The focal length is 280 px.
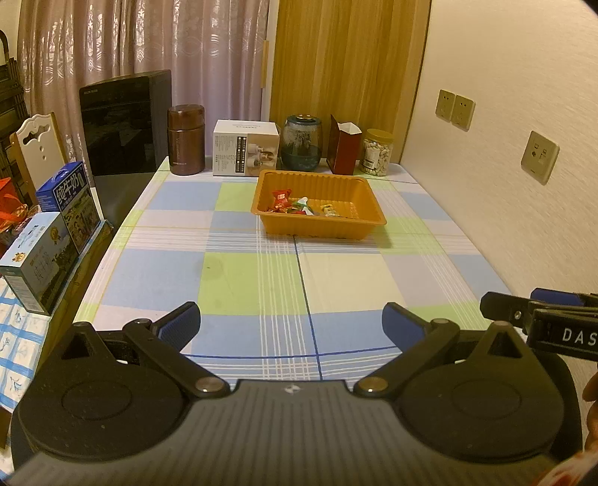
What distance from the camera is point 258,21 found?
4.057 ft

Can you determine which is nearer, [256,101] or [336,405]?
[336,405]

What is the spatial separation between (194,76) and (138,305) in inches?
59.53

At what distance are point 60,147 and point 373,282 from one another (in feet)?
5.393

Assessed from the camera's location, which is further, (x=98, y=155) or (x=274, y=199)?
(x=98, y=155)

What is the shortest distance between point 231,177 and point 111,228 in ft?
2.247

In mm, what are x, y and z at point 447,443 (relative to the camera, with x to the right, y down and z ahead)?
(30, 40, 37)

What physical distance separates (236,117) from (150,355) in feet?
5.589

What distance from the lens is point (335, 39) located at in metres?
0.708

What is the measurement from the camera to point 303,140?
0.783m

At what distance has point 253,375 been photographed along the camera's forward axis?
0.334 metres

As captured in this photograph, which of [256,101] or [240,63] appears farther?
[256,101]

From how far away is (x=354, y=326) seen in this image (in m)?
0.414

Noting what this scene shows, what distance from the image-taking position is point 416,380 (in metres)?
0.058

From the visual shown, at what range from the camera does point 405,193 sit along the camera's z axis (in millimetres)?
808

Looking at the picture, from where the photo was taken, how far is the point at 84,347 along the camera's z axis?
0.230 ft

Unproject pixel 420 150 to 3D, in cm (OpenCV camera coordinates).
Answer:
(44.6, -29.9, 86.7)
